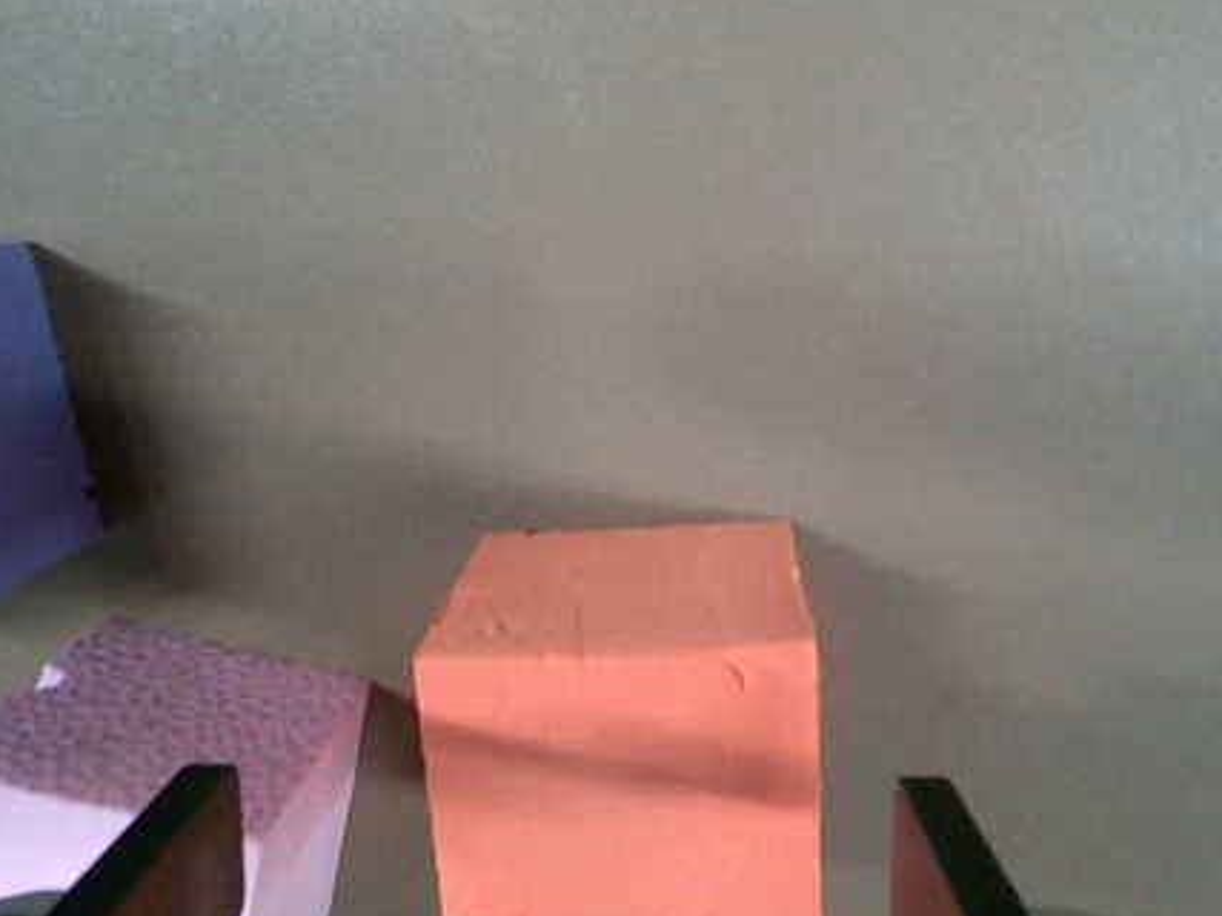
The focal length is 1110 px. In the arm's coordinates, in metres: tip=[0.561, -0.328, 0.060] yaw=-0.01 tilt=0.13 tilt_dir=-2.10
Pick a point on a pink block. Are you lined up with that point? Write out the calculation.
Pink block: pixel (15, 802)
Spot straight below the gripper: (575, 802)
Offset right in the image ≈ -0.093 m
Offset up in the image ≈ -0.003 m
Image right, in the arm's axes = (cos(yaw), sin(yaw)) = (cos(-0.01), sin(-0.01)) = (1.000, -0.010)
Image up, in the arm's axes = (-sin(yaw), cos(yaw)) = (0.010, 1.000)
Move = offset right × image right + offset up × image up = -0.093 × (1.000, -0.010) + (-0.003) × (0.010, 1.000) = (-0.093, -0.002) m
Goal = tip + move = (0.561, -0.328) + (-0.093, -0.002) = (0.468, -0.330) m
Distance to move = √((-0.093)² + (-0.002)²) = 0.093 m
Lined up (within 0.02 m)? 0.093 ≥ 0.02, so no
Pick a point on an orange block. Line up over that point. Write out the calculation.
Orange block: pixel (619, 679)
Spot straight below the gripper: (575, 802)
Offset right in the image ≈ 0.007 m
Offset up in the image ≈ 0.021 m
Image right, in the arm's axes = (cos(yaw), sin(yaw)) = (cos(-0.01), sin(-0.01)) = (1.000, -0.010)
Image up, in the arm's axes = (-sin(yaw), cos(yaw)) = (0.010, 1.000)
Move = offset right × image right + offset up × image up = 0.007 × (1.000, -0.010) + 0.021 × (0.010, 1.000) = (0.007, 0.021) m
Goal = tip + move = (0.561, -0.328) + (0.007, 0.021) = (0.568, -0.307) m
Distance to move = √(0.007² + 0.021²) = 0.022 m
Lined up already (within 0.02 m)? 0.022 ≥ 0.02, so no
